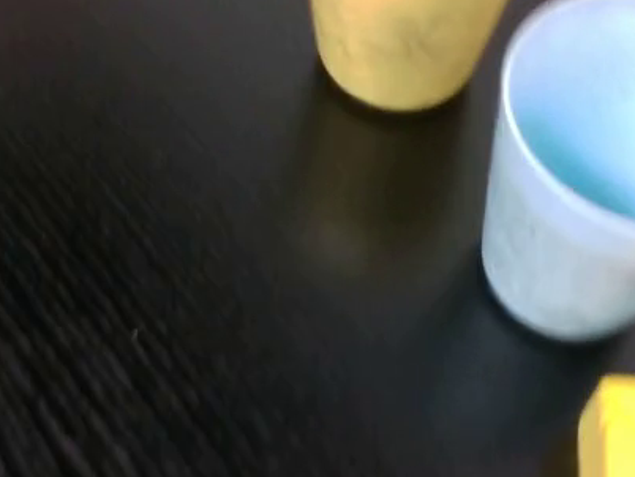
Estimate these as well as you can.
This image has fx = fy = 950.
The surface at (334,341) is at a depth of 31 cm.
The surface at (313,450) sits 29 cm from the camera.
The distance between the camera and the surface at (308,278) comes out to 32 cm.
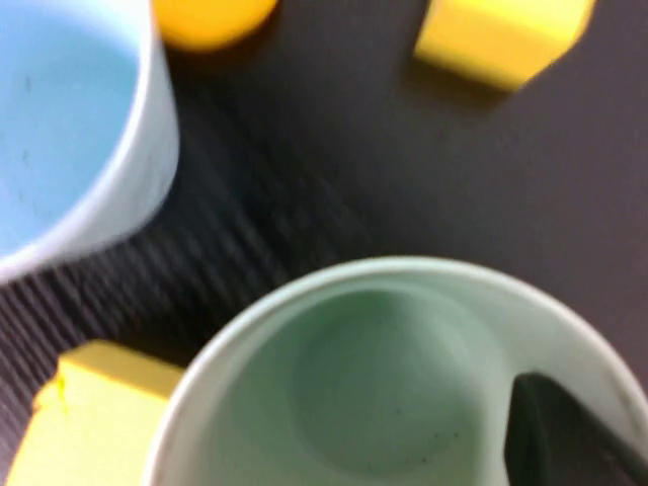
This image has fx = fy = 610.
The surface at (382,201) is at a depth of 21 cm.
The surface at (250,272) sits 20 cm from the camera.
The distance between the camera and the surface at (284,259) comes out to 21 cm.
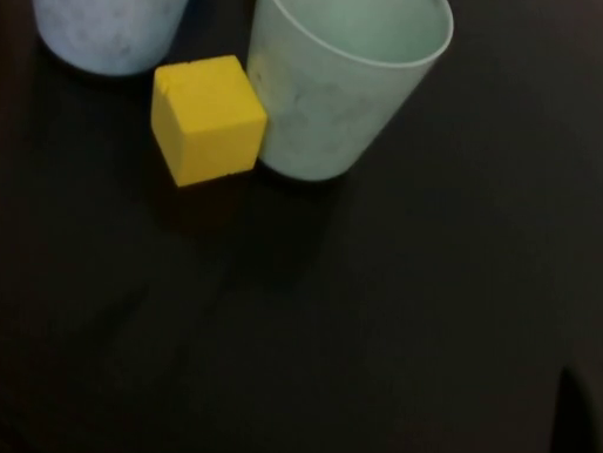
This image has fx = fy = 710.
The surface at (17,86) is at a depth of 32 cm.
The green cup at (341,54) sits 26 cm from the camera.
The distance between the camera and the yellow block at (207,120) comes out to 29 cm.
